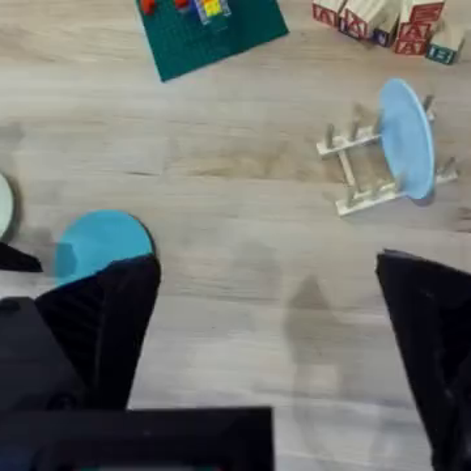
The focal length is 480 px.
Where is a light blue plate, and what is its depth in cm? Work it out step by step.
Location: (406, 126)
Edges: (396, 78), (417, 199)
Size in pixels = √((417 − 396)² + (199 − 78)²) = 123 px
Actual size ≈ 11.1 cm
Depth = focal length × actual size ÷ size in pixels = 480 × 11.1 ÷ 123 = 43.3 cm
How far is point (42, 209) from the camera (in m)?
0.564
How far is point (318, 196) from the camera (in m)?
0.521
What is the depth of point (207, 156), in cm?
54.7
